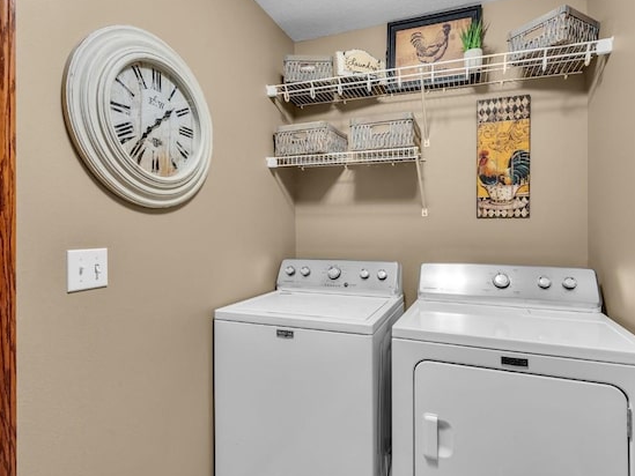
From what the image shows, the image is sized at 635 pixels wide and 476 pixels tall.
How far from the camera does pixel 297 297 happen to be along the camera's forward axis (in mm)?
1908

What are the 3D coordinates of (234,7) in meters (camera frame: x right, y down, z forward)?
(-0.40, -1.11, 1.78)

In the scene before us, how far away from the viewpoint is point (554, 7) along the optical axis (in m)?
1.82

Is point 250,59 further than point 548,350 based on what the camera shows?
Yes

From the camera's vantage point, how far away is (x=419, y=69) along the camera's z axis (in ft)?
6.65

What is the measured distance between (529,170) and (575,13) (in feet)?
2.28

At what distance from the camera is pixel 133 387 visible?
4.12 ft

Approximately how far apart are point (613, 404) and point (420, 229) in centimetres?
121

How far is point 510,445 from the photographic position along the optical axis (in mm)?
1140

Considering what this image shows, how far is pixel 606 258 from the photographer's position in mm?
1538

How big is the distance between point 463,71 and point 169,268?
169cm

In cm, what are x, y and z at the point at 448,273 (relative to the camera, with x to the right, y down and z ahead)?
(65, 17, 180)

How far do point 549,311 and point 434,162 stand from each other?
963mm

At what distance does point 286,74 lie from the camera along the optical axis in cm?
207

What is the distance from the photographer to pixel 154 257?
1334 millimetres

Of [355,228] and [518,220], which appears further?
[355,228]

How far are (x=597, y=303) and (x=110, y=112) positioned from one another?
6.47ft

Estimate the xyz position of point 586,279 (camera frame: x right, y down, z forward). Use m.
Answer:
(1.18, 0.18, 1.57)

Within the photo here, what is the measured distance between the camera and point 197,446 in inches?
60.5

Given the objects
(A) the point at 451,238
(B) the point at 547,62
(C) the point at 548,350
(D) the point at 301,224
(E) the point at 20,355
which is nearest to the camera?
(E) the point at 20,355

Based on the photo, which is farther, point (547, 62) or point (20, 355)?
point (547, 62)

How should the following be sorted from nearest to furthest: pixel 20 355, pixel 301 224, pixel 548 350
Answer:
pixel 20 355 < pixel 548 350 < pixel 301 224

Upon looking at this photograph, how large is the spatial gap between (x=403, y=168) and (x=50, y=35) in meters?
1.65
